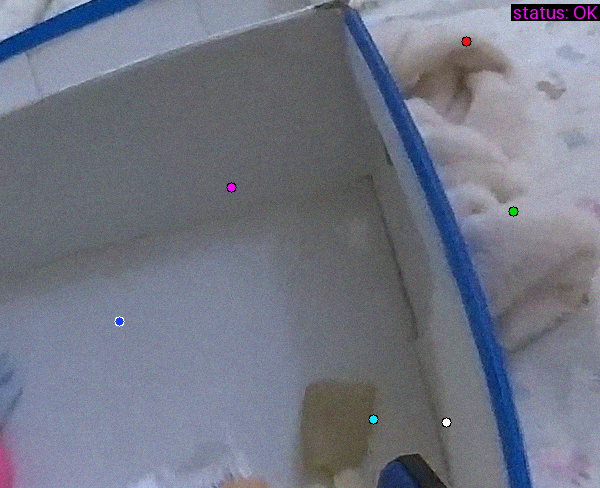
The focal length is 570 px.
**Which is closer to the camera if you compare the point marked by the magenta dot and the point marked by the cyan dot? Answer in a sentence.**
Of the two, the point marked by the magenta dot and the point marked by the cyan dot, the one nearest the camera is the point marked by the cyan dot.

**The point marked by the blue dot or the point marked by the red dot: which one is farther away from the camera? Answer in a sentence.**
Of the point marked by the blue dot and the point marked by the red dot, the more distant from the viewpoint is the point marked by the red dot.

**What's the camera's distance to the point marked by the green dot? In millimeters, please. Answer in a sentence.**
Looking through the camera, the point marked by the green dot is about 283 millimetres away.

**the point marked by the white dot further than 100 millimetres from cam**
yes

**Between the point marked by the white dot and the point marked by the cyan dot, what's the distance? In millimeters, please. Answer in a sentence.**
The straight-line distance between the point marked by the white dot and the point marked by the cyan dot is 37 millimetres.

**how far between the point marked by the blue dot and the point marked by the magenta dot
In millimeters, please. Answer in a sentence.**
The distance of the point marked by the blue dot from the point marked by the magenta dot is about 104 millimetres.

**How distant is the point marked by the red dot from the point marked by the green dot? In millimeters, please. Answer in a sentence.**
The actual distance between the point marked by the green dot and the point marked by the red dot is close to 179 millimetres.

